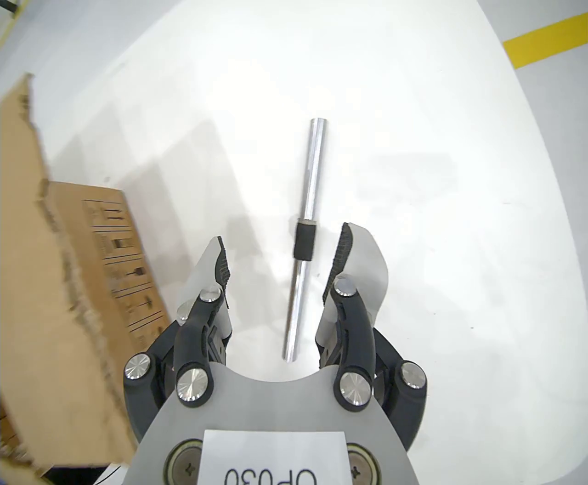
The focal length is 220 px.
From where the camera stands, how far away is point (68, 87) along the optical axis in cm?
29.1

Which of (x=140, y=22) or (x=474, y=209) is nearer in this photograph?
(x=474, y=209)

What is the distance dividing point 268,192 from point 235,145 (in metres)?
0.060

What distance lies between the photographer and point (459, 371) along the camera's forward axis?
17.5 centimetres

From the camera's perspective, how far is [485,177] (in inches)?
6.23

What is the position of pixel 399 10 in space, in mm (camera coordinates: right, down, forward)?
(100, -191, 164)

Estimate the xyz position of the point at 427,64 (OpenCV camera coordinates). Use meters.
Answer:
(0.119, -0.140, 0.163)

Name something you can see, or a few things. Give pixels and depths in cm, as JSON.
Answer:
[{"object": "rod", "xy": [315, 160], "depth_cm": 18.4}]

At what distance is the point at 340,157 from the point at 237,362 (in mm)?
239

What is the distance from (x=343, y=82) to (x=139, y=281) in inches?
11.64

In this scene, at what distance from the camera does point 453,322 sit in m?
0.175

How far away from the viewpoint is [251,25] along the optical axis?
0.205 meters

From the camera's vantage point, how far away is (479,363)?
17.0 centimetres

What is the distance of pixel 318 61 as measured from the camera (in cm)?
18.9

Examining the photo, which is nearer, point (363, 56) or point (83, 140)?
point (363, 56)

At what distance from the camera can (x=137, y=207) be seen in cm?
26.8

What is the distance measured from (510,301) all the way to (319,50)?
26.7cm

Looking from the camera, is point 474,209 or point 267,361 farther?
point 267,361
